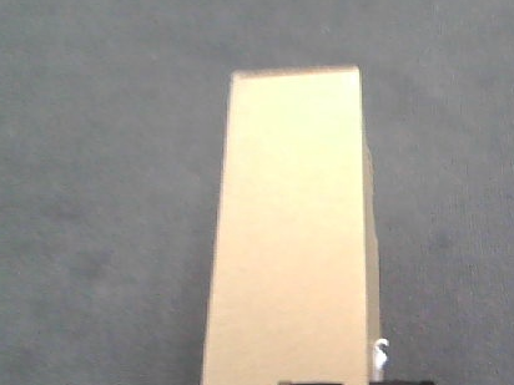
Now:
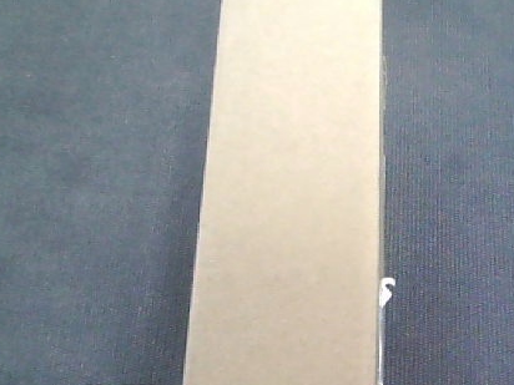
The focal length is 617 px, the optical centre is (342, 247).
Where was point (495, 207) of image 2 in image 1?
[481, 279]
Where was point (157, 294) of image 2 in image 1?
[170, 375]
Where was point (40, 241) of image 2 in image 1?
[61, 331]
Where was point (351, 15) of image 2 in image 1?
[335, 113]
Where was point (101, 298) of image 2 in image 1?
[117, 381]
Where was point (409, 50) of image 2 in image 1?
[393, 146]
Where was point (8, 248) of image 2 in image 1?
[31, 339]
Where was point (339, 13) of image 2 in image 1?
[325, 111]
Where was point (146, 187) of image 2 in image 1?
[159, 277]
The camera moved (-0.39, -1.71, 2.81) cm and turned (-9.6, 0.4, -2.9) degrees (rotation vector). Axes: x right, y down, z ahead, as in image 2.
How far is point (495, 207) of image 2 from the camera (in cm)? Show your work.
In image 1: (481, 279)
Lens distortion: small
Without the rotation = (481, 279) rotated by (9.6, -0.4, 2.9) degrees = (478, 182)
Disparity in y = 182 - 207 = -25 px
Pixels from centre = 182 - 247 = -65 px
Depth = (focal length * move down - pixels from centre * move ahead) / disparity = (617 * (-1.71) - (-65) * 2.81) / (-25) = (-1055.07 - (-182.65)) / (-25) = -872.42 / (-25) = 34.9 cm
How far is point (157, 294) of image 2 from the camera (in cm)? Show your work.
In image 1: (170, 375)
Lens distortion: small
Without the rotation = (170, 375) rotated by (9.6, -0.4, 2.9) degrees = (165, 261)
Disparity in y = 261 - 294 = -33 px
Pixels from centre = 261 - 247 = 14 px
Depth = (focal length * move down - pixels from centre * move ahead) / disparity = (617 * (-1.71) - 14 * 2.81) / (-33) = (-1055.07 - 39.34) / (-33) = -1094.41 / (-33) = 33.2 cm
